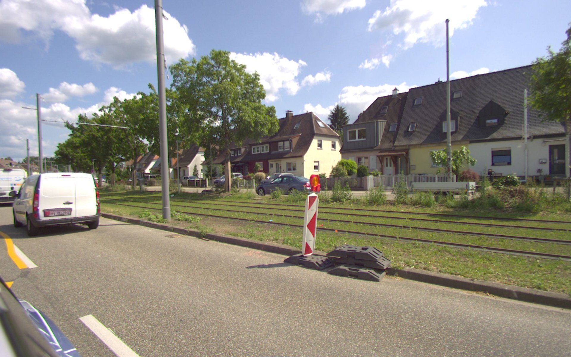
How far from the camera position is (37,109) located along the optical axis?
96.4 ft

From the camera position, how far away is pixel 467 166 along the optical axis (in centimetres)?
2043

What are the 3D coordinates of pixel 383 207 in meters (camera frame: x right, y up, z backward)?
(4.61, -1.32, -13.32)

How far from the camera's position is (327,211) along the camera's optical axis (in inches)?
539

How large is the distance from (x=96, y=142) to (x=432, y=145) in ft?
146

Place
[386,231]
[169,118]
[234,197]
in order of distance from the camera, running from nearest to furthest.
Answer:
1. [386,231]
2. [234,197]
3. [169,118]

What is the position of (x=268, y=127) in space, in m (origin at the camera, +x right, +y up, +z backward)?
(-0.90, 3.55, -21.63)

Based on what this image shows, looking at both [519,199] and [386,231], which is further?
[519,199]

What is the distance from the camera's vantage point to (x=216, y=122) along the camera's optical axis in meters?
25.2

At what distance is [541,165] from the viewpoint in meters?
21.1

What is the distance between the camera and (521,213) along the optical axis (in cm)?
1025

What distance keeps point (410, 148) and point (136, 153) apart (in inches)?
1276

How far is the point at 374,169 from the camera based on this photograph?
2924 centimetres

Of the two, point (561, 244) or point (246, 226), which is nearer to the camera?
point (561, 244)

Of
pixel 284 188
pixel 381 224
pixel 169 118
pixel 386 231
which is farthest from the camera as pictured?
pixel 169 118

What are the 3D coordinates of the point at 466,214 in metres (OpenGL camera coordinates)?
(6.81, -1.32, -10.90)

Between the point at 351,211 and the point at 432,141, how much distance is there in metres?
16.7

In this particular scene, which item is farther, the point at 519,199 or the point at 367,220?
the point at 519,199

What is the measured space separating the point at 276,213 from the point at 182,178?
48915mm

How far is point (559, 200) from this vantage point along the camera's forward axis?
411 inches

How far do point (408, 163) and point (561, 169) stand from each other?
401 inches

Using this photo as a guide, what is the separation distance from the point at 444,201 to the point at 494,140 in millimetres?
14015

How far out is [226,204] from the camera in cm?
1882
